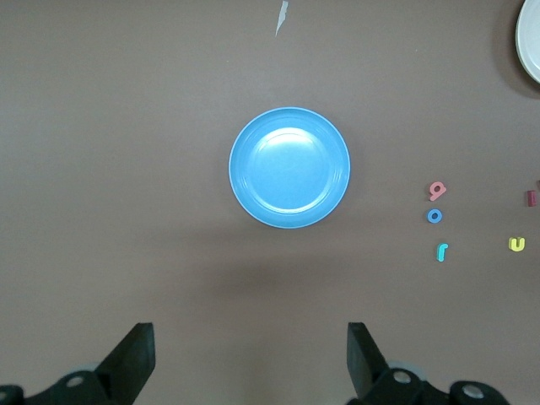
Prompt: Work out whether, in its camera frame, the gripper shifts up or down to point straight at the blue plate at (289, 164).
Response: up

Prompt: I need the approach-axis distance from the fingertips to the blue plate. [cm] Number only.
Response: 39.8

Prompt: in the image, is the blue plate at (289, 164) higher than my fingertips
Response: yes

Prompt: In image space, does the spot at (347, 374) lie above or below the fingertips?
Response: below

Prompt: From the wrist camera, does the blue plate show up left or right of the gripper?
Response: right

